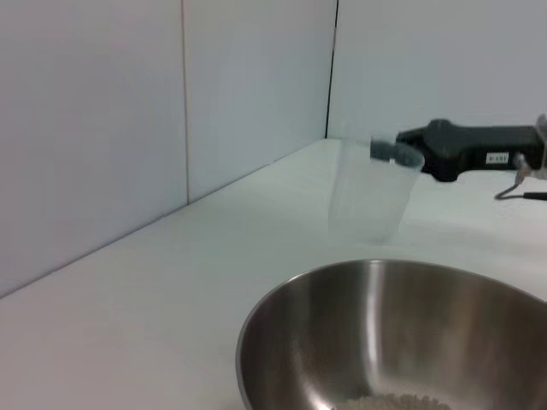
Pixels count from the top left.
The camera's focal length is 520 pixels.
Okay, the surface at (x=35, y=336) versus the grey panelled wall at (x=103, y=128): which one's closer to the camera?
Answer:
the surface at (x=35, y=336)
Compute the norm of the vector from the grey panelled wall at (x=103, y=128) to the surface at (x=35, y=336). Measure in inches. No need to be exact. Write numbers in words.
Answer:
eight inches
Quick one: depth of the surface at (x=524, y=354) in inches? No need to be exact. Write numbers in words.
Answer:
fourteen inches
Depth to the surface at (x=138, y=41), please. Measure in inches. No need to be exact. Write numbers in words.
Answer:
twenty-one inches
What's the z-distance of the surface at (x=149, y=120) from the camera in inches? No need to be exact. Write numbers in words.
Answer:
twenty-three inches
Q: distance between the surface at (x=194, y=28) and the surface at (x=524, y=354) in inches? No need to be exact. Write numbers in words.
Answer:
nineteen inches
